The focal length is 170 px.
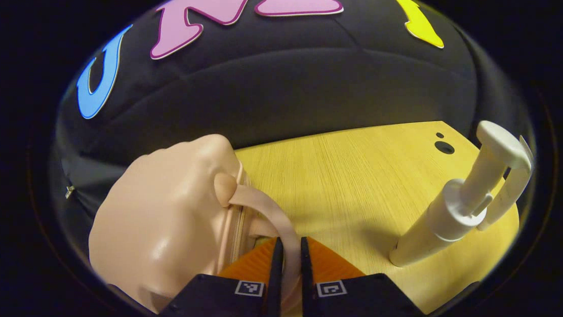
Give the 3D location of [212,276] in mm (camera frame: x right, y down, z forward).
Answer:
(-40, 72, 61)

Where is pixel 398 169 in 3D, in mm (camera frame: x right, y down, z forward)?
(222, 20, 256)

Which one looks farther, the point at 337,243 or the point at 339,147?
the point at 339,147

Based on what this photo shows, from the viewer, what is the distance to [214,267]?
10.1cm

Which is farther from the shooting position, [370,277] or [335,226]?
[335,226]

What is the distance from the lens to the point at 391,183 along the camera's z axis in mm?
237

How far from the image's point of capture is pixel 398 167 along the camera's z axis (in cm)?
26.0

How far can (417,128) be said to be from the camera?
12.72 inches

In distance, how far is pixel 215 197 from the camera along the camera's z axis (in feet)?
0.478

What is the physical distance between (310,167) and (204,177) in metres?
0.224

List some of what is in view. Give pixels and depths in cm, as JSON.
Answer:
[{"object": "closed pink suitcase", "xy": [166, 221], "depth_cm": 9.7}]

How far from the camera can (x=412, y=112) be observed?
0.315m

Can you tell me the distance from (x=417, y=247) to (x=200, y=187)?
21.2cm

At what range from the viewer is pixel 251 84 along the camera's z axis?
0.920 ft

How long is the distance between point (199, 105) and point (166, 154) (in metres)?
0.175

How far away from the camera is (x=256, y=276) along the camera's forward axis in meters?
0.073

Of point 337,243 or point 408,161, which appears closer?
point 337,243

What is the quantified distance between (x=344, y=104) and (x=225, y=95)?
0.247 metres
